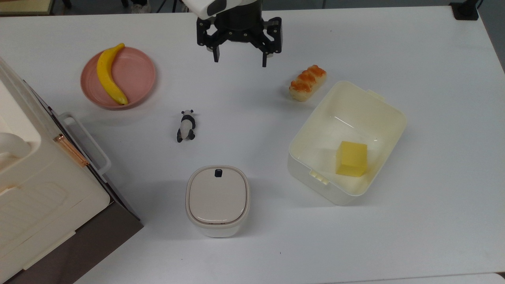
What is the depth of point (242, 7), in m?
0.520
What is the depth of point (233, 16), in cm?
53.3
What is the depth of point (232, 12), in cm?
52.5
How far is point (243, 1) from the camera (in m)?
0.501
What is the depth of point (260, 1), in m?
0.543
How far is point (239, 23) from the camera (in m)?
0.544
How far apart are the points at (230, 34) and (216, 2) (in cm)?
11.1
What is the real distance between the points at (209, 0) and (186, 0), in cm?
3.5
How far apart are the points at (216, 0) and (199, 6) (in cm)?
2.5
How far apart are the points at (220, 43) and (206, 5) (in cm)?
14.5
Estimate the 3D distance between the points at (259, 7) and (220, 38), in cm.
9.7
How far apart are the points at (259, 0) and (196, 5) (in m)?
0.109
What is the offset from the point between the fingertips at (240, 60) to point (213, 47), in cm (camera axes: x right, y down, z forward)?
-4.7, -1.3, -4.0
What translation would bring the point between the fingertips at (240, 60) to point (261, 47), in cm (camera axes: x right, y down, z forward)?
4.0, -0.9, -5.5
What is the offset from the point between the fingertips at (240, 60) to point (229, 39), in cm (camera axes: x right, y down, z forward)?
-1.8, -2.2, -6.3
